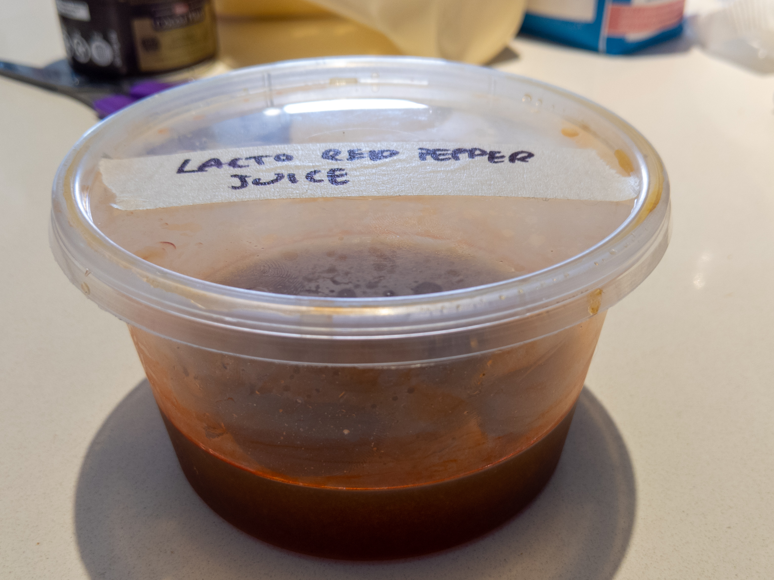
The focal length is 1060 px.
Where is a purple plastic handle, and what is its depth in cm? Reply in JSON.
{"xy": [128, 98], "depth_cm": 34.9}
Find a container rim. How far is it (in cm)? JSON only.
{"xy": [352, 317], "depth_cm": 17.1}
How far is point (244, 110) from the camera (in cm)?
25.5
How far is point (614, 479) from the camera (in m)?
0.219
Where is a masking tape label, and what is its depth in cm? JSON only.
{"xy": [362, 173], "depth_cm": 22.6}
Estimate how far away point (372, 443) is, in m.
0.185
